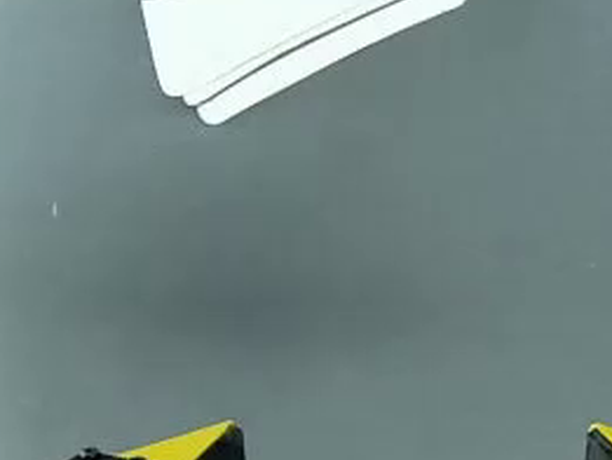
Operator: the mat at pixel (484,224) further than 0.13 m from cam
Robot: Yes
Operator: Let me know the depth of the spot at pixel (177,379). Roughly is fine.
Robot: 0.35 m
Operator: How far off is the spot at pixel (416,207) from whoever took this picture? Roughly is fine.
Robot: 0.31 m
